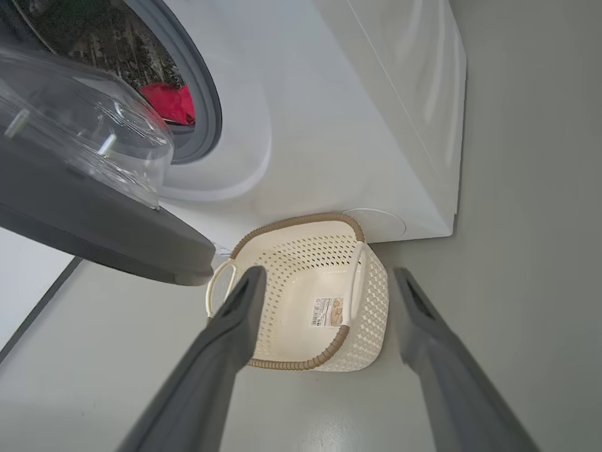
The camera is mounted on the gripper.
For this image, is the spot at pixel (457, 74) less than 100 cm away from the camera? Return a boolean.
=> true
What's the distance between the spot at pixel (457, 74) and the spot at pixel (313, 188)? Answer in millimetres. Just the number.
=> 373
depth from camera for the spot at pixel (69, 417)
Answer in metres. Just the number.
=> 0.891
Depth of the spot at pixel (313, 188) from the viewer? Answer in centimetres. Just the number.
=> 41.7
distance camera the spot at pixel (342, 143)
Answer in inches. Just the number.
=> 12.7
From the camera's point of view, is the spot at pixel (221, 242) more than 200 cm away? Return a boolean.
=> false
